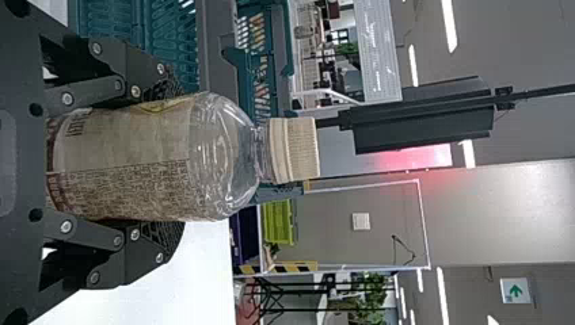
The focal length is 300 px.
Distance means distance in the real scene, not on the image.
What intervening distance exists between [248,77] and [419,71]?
6571 millimetres

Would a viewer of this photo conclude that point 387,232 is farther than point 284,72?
Yes

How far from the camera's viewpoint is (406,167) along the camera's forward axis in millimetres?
2244

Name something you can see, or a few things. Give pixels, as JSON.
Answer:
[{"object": "upright clear plastic bottle", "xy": [227, 156]}]

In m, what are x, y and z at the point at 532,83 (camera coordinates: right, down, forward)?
(2.113, -0.687, 2.564)

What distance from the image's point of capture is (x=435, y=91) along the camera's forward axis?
158.9 centimetres

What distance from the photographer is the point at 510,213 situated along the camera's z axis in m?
2.037

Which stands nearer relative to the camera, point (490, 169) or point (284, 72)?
point (284, 72)

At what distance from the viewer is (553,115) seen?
2.307 metres

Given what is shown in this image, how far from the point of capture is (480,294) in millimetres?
3889

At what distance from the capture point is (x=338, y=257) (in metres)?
2.258

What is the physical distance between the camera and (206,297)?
26.53 inches

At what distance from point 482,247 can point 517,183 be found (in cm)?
51.2

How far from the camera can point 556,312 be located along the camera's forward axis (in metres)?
2.470

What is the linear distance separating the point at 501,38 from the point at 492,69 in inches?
12.73

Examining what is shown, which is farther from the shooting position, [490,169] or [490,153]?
[490,153]

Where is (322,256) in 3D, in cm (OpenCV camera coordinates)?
(23.5, 74.4, 229.0)

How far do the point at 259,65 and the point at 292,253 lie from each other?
195.3cm
